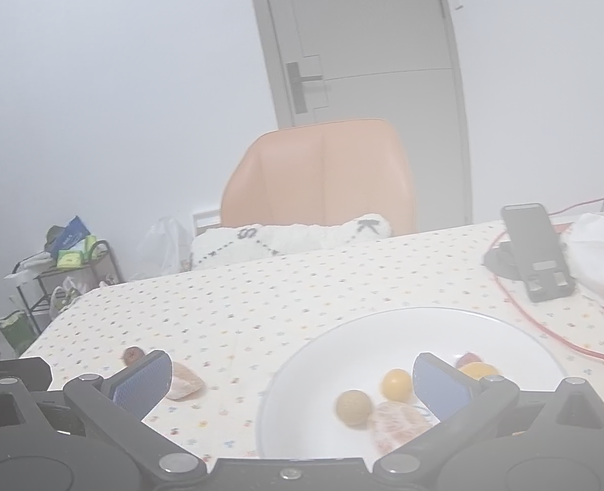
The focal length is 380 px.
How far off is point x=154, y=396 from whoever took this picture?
approximately 10.5 centimetres
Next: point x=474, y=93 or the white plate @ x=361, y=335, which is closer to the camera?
the white plate @ x=361, y=335
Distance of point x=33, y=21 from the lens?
approximately 138.3 centimetres
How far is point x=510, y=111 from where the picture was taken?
approximately 120.8 centimetres
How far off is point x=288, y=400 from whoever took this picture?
approximately 25.0 centimetres
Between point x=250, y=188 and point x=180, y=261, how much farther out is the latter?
approximately 73.0 centimetres
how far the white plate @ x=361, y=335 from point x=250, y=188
approximately 66.0 centimetres
